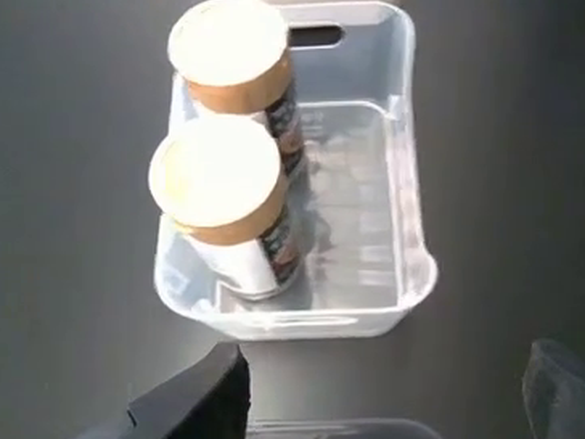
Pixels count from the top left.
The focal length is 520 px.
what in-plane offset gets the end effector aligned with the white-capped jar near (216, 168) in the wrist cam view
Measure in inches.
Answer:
2.6 left / 0.9 up
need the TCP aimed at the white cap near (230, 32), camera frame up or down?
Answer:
up
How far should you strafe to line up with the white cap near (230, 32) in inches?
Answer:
2.6 left
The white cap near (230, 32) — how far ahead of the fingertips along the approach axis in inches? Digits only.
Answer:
7.9
